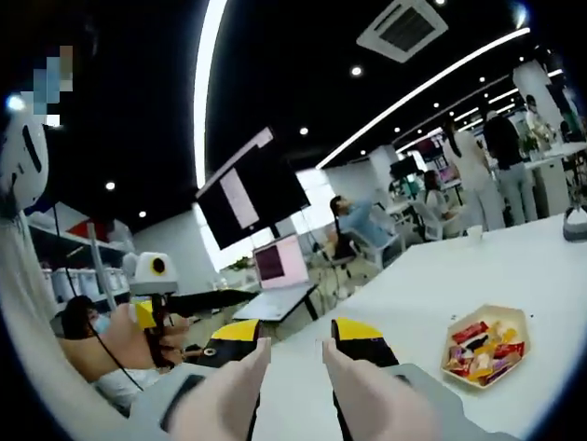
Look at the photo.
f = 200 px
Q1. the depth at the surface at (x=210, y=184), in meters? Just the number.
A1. 0.94

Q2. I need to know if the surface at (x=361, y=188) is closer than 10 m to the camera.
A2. yes

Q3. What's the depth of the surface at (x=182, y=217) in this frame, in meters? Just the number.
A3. 4.33

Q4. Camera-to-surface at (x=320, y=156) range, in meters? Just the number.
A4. 5.23

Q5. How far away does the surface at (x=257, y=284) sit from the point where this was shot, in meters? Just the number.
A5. 1.96

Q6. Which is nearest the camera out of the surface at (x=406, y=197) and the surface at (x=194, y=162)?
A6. surface at (x=194, y=162)

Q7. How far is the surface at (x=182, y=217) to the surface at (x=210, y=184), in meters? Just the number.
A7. 4.12

